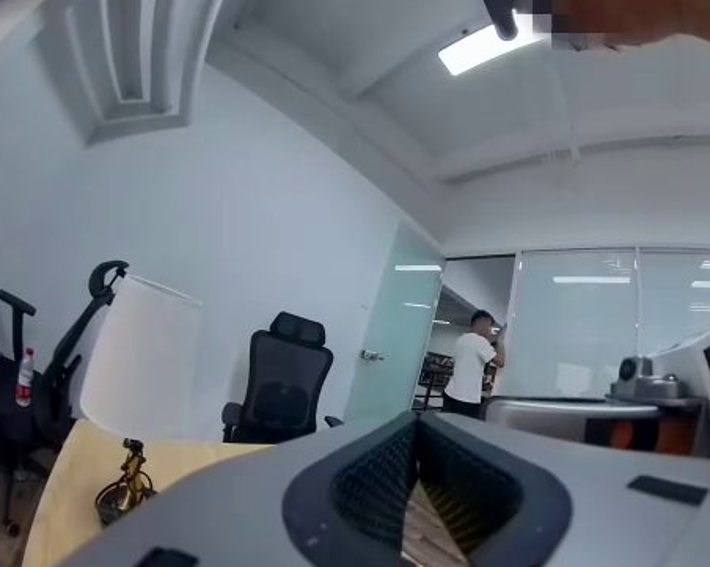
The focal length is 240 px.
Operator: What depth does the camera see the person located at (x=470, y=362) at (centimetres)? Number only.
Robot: 188
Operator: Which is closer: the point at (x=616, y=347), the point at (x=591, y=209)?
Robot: point at (x=616, y=347)
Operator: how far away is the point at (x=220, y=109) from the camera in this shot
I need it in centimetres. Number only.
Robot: 140
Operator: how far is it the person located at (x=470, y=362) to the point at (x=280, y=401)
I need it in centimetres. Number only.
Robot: 158
